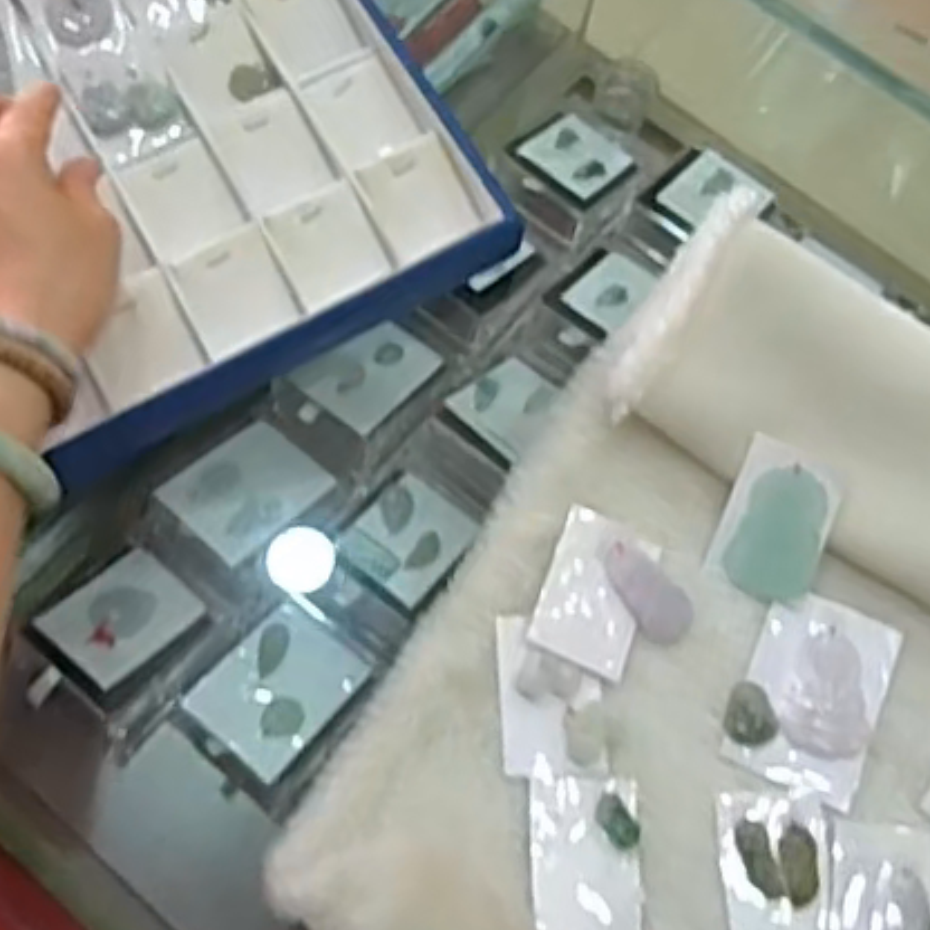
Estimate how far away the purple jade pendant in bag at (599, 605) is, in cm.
54.5
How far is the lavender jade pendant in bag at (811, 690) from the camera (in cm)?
53.6
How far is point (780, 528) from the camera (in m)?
0.546
